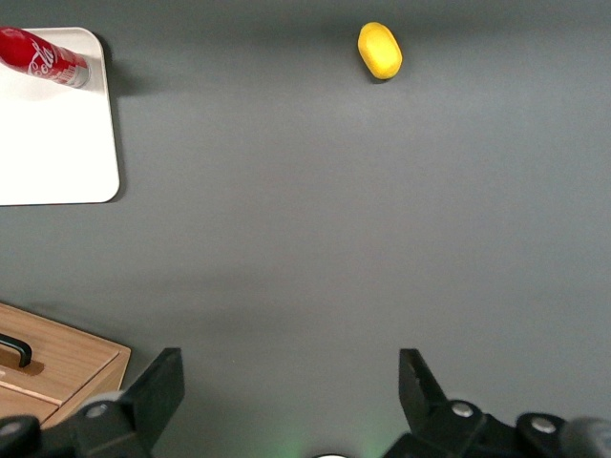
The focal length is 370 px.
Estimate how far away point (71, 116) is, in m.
0.59
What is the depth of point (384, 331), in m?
0.67
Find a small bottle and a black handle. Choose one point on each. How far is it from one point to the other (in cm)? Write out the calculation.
Small bottle: pixel (26, 52), depth ≈ 45.7 cm
Black handle: pixel (11, 343), depth ≈ 52.2 cm
Offset across the image ≈ 39.1 cm
Depth offset = 52.2 - 45.7 = 6.5 cm
Distance = √(offset across the image² + depth offset²) = √(39.1² + 6.5²) = 39.6 cm
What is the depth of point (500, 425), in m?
0.10
